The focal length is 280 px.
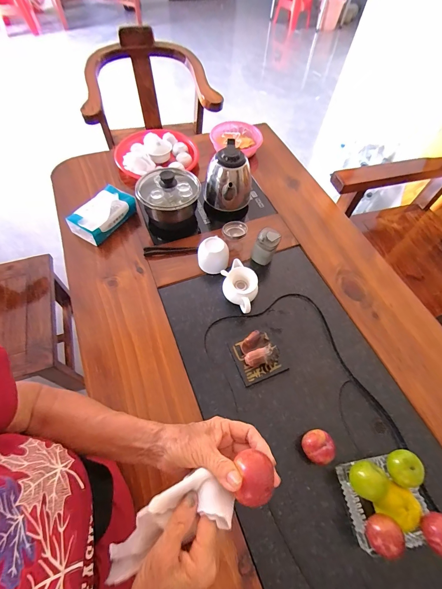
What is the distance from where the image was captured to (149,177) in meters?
0.741

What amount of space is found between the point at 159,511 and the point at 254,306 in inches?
17.55

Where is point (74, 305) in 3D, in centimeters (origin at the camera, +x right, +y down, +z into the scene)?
(-33.2, 2.5, 62.7)

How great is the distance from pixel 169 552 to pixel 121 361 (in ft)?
1.226

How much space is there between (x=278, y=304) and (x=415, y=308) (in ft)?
1.124

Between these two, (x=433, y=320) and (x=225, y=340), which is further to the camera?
(x=433, y=320)

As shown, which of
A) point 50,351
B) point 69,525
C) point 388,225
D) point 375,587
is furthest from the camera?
point 388,225

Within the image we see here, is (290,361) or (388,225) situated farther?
(388,225)

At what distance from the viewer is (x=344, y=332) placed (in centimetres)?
63.3

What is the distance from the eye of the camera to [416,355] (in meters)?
0.611

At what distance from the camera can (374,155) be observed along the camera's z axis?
1619 mm

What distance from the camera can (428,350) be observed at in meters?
0.622

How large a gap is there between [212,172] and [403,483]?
771 millimetres

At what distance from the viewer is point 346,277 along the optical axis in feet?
2.328

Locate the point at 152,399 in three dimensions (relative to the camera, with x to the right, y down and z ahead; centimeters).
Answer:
(-13.4, 20.5, 53.8)

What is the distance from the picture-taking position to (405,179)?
1.099m

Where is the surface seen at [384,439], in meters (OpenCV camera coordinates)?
(0.309, 0.275, 0.524)

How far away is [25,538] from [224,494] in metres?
0.171

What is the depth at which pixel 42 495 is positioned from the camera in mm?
247

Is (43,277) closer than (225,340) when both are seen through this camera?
No

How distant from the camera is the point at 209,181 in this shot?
2.533 ft

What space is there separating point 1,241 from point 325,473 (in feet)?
6.273

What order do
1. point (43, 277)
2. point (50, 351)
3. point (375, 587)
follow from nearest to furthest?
point (375, 587), point (50, 351), point (43, 277)
